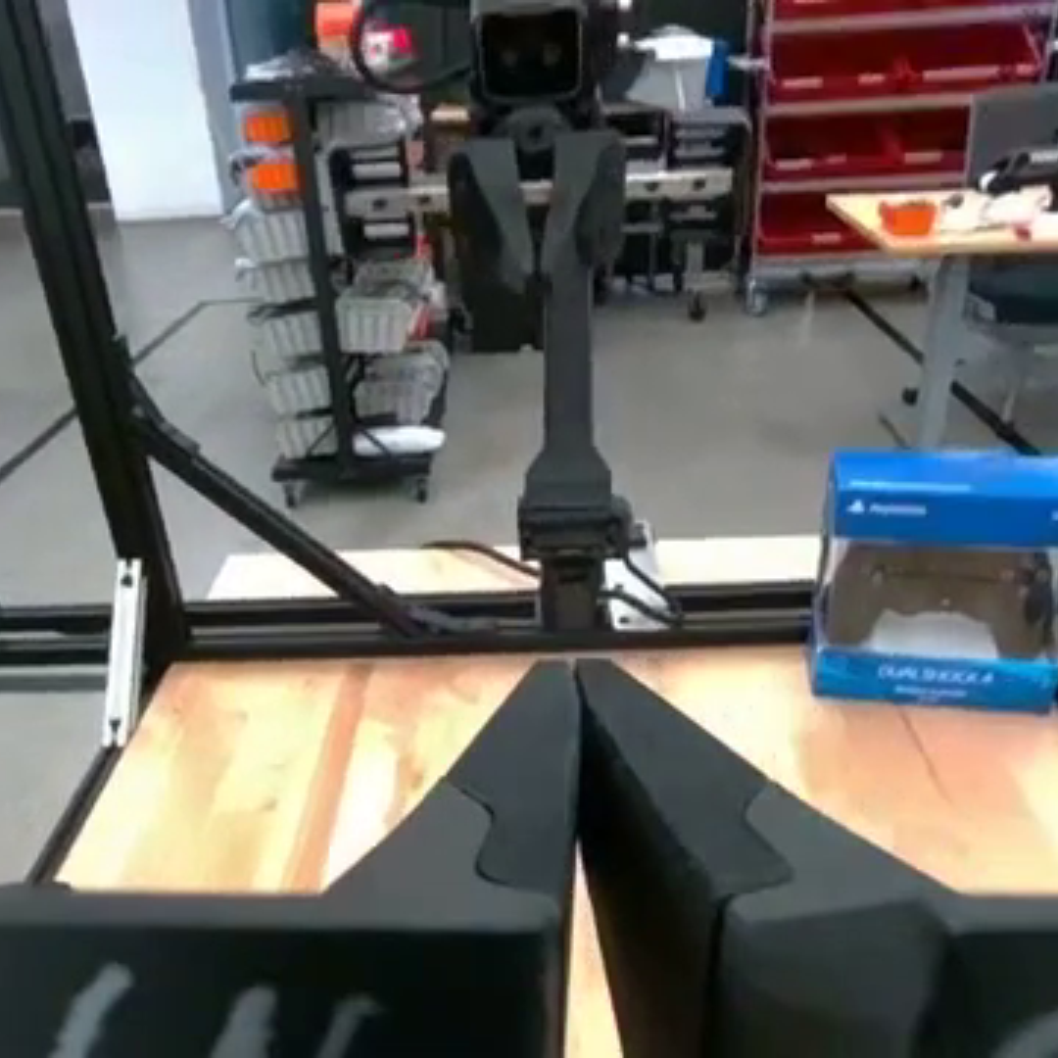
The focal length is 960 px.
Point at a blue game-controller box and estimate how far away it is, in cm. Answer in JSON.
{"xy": [962, 530], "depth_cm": 64.5}
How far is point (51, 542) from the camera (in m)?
2.795
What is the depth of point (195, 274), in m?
5.275
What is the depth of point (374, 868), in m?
0.060
